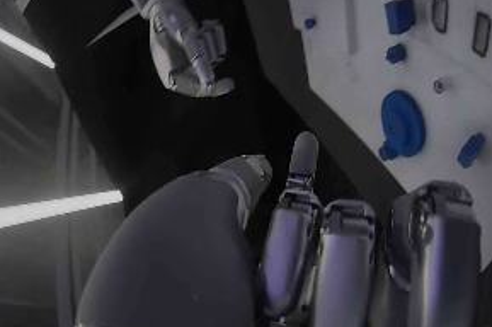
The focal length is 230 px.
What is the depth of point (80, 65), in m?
0.919
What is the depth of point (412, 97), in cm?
19.2
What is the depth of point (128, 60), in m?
0.928
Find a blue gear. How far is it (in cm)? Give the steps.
Location: (402, 121)
Opposite edges: (402, 92), (402, 155)
Apparent size = 155 - 92 = 63 px
True size ≈ 5.6 cm
Depth = focal length × true size / apparent size = 230 × 5.6 / 63 = 20.4 cm
